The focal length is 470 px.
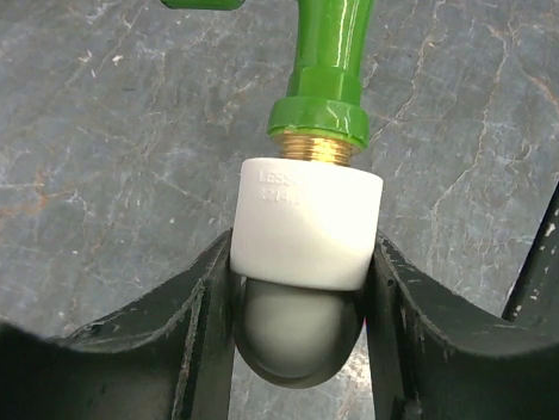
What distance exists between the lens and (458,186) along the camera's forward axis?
0.350 meters

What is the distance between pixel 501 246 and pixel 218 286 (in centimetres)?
28.0

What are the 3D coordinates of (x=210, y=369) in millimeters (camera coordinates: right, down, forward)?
(-14, 34, 102)

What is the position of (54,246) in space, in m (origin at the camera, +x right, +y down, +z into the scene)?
(-0.143, 0.023, 0.309)

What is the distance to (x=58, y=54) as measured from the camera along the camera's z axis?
14.94 inches

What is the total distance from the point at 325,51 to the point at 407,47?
0.331 meters

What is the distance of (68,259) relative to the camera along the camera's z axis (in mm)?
306

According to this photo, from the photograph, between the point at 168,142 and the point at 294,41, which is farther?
the point at 294,41

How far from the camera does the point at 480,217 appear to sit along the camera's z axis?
1.115 ft

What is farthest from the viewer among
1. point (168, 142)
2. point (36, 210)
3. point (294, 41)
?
point (294, 41)

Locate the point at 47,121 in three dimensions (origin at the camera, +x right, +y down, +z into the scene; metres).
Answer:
(-0.171, -0.066, 0.350)

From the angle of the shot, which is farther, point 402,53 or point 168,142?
point 402,53

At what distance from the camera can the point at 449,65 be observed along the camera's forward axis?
0.408 metres

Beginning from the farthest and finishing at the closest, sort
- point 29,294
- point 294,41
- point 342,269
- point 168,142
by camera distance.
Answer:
point 294,41, point 168,142, point 29,294, point 342,269

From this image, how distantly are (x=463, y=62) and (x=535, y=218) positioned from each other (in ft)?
0.524

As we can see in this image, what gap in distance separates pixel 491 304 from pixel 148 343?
0.969 feet

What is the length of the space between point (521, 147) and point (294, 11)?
23.4 centimetres

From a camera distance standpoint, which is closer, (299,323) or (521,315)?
(299,323)

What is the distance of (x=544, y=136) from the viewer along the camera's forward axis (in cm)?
37.9

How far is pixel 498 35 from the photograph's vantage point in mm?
431

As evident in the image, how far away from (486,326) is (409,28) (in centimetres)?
40.5

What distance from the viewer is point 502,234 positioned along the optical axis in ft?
1.098

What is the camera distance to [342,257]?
11.1 cm
